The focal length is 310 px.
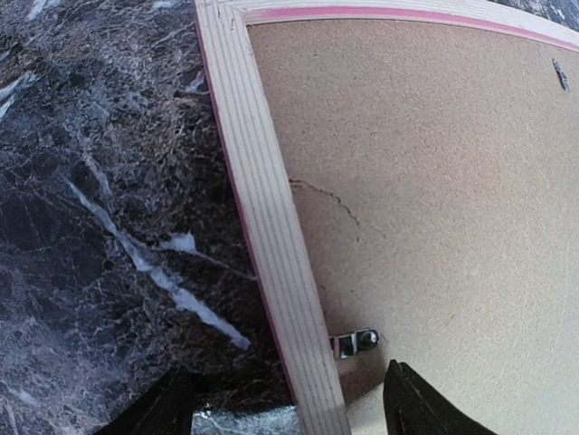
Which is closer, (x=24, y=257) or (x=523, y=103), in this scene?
(x=24, y=257)

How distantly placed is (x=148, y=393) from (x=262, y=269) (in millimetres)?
52

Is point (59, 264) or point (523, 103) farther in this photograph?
point (523, 103)

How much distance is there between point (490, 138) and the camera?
0.385 ft

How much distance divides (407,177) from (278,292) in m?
0.064

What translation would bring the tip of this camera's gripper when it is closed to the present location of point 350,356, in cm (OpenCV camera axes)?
(2.3, -0.4, 1.1)

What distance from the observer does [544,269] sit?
0.118m

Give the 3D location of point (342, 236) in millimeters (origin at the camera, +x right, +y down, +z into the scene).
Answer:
(21, 6, 106)

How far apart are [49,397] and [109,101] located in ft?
0.383

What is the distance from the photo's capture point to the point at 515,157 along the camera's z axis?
11.9 cm

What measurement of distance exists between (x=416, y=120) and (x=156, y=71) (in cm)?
10.1

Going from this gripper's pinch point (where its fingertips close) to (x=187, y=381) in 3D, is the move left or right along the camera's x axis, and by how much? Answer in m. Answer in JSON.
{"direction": "left", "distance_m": 0.033}

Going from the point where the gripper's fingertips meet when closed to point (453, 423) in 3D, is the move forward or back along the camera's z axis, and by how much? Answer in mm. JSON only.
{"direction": "back", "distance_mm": 39}

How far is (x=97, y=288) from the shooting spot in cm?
9.1

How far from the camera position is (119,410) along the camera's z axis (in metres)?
0.091

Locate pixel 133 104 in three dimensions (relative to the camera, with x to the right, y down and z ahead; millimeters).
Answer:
(-52, -40, 95)

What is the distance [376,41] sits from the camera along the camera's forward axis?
0.112 meters

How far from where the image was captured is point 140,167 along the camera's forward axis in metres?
0.095

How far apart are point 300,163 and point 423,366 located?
94 mm

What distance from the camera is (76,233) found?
9.0 cm

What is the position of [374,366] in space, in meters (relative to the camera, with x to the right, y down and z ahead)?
(0.035, 0.056, 0.105)

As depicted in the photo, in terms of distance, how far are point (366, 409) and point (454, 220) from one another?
3.26 inches

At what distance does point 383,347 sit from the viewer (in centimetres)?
10.6

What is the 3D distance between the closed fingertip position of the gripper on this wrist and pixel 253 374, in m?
0.015
